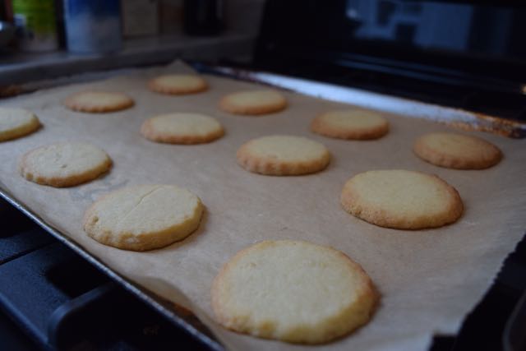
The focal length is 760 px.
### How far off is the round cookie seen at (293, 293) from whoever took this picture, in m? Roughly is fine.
About 0.29 metres

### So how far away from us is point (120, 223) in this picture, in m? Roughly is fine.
About 0.34 metres

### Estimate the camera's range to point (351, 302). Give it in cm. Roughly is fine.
About 29 centimetres

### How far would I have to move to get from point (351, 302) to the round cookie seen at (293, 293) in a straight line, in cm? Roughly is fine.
About 2 centimetres

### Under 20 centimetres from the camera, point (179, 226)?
No

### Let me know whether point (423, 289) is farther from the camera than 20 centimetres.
Yes

